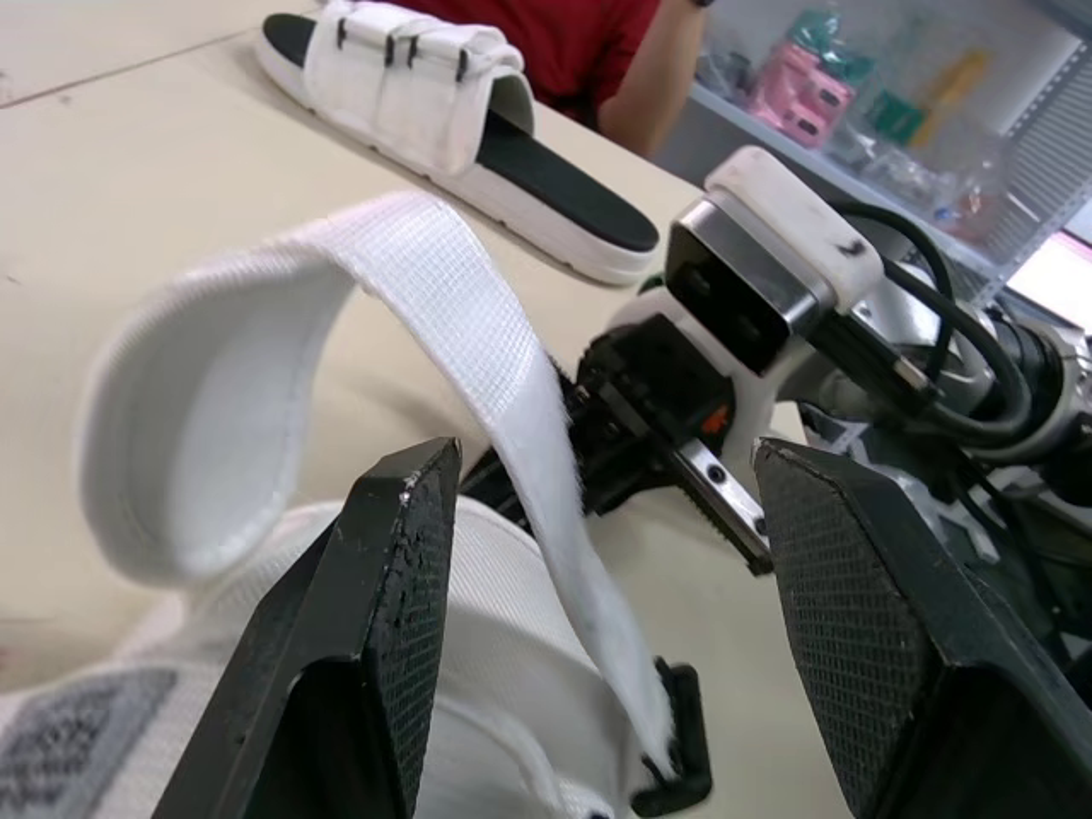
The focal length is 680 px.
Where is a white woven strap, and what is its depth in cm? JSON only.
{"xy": [403, 77], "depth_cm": 35.1}
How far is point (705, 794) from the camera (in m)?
0.131
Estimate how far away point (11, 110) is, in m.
0.258
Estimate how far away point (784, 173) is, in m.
0.165
